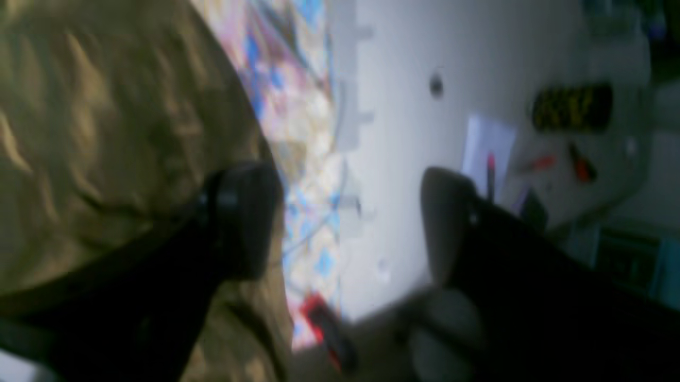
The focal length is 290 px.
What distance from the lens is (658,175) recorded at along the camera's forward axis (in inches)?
27.05

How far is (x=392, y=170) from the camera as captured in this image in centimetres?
37.5

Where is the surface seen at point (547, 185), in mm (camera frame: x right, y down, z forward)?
(434, -13, 607)

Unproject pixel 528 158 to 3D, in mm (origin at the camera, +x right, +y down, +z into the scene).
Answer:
(361, -63, 558)

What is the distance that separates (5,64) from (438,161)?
42.7 cm

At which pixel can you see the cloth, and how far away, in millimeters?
[107, 132], 210 millimeters

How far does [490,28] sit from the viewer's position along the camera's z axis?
421mm

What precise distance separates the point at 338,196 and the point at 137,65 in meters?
0.216

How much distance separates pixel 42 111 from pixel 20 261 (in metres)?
0.106

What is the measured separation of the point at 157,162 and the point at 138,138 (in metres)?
0.022

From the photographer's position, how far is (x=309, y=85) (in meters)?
0.288

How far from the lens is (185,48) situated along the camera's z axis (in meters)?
0.225

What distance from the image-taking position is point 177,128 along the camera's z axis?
0.234 m

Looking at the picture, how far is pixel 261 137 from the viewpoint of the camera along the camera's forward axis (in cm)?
27.3

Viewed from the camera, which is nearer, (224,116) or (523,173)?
(224,116)

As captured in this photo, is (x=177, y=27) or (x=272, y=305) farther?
(x=272, y=305)

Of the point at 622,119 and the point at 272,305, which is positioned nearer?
the point at 272,305

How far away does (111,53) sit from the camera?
20.2cm
